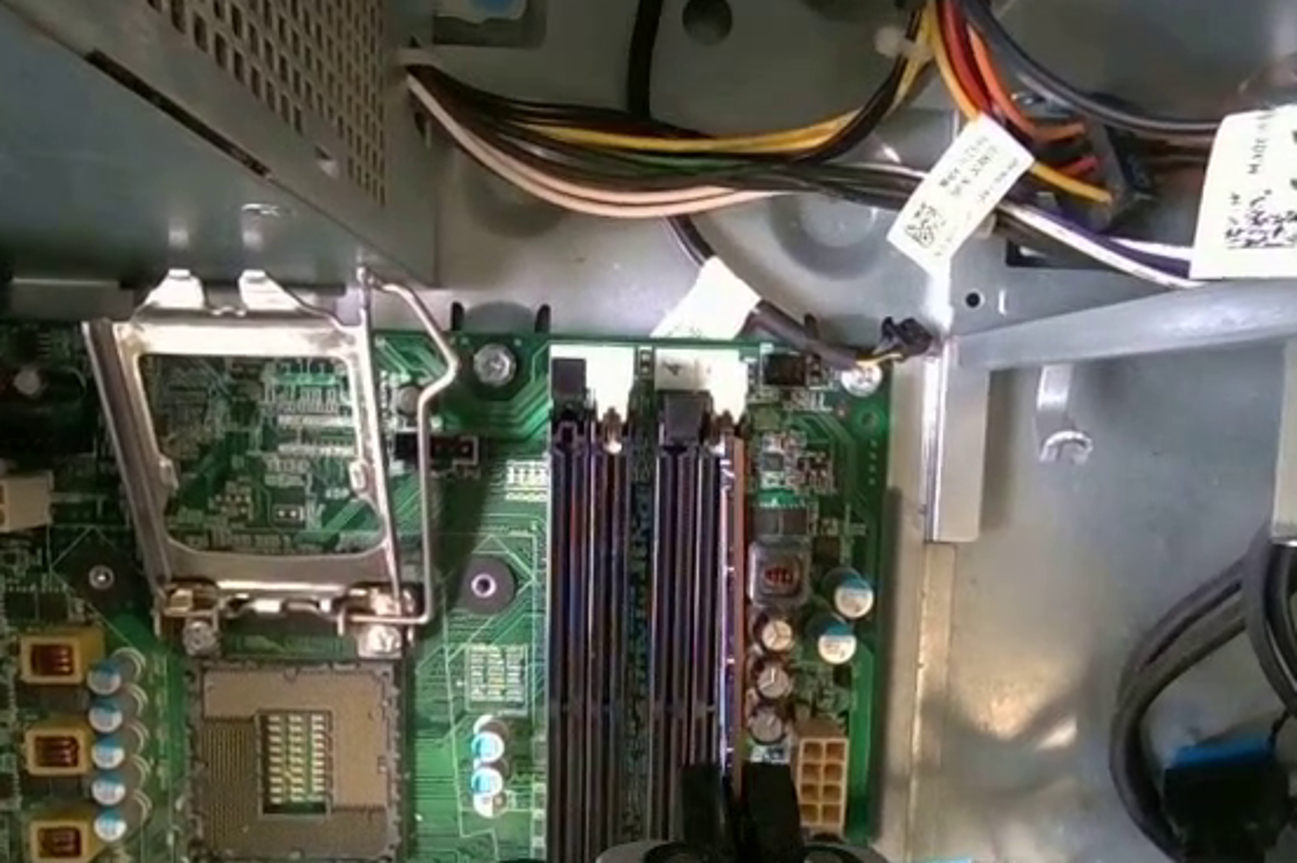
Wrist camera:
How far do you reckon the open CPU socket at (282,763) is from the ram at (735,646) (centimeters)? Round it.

9 cm

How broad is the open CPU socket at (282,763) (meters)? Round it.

0.04 m

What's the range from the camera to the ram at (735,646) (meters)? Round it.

0.18 m

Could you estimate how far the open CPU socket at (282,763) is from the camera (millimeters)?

186 mm

